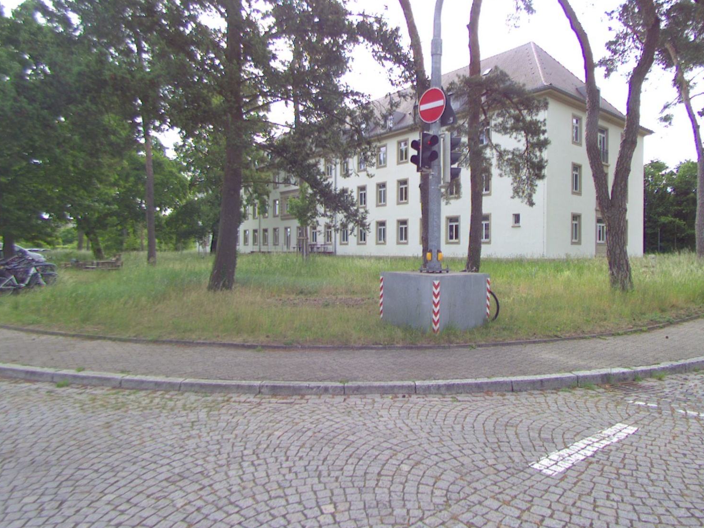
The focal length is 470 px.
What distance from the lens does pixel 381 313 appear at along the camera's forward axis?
340 inches

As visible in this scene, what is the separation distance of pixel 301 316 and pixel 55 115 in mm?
5374

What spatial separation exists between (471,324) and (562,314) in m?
2.27

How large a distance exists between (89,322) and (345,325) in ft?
15.6

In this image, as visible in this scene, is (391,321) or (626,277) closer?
(391,321)

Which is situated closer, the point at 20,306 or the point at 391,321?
the point at 391,321

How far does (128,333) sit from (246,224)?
6078 centimetres

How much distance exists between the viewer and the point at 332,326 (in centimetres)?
810

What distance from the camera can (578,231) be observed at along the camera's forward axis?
33934mm

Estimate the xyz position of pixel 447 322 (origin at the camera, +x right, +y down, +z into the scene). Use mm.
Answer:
(1551, 914, 7627)

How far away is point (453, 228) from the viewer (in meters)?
37.5

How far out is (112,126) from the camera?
1013 centimetres

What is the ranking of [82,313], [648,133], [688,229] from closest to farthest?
[82,313] → [648,133] → [688,229]

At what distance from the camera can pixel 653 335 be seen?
815 centimetres

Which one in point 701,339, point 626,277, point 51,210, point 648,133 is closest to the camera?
point 701,339

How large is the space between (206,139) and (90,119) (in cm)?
211

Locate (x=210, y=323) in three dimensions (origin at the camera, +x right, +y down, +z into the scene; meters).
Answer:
(-2.49, 1.00, 8.55)

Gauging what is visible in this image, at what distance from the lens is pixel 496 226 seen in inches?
1347

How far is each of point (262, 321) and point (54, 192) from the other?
21700 millimetres

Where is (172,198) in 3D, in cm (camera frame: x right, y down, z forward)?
(-1750, -615, 4700)

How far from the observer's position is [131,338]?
7.77 metres

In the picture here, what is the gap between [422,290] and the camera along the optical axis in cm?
776

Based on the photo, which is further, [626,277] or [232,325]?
[626,277]
